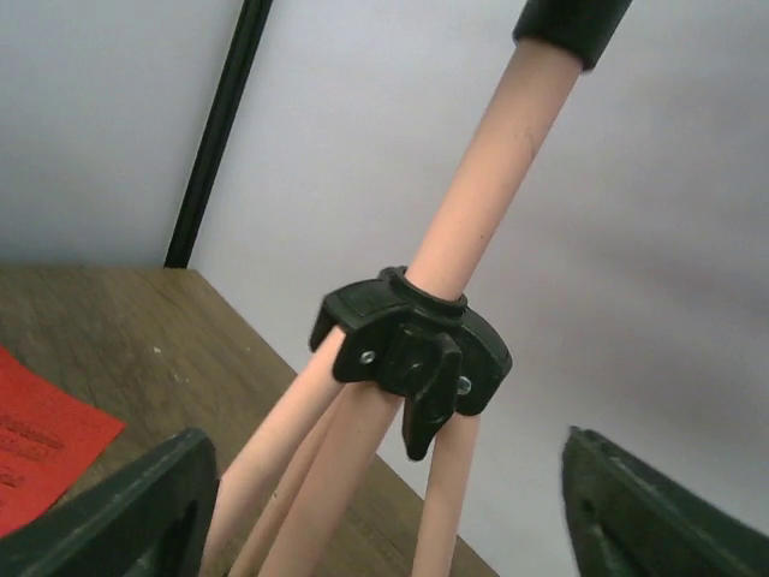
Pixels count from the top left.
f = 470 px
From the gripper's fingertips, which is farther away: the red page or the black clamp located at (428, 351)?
The red page
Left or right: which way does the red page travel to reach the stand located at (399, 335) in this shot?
Right
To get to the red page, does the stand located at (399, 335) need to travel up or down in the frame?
Down
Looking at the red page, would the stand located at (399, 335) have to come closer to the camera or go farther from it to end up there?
Farther
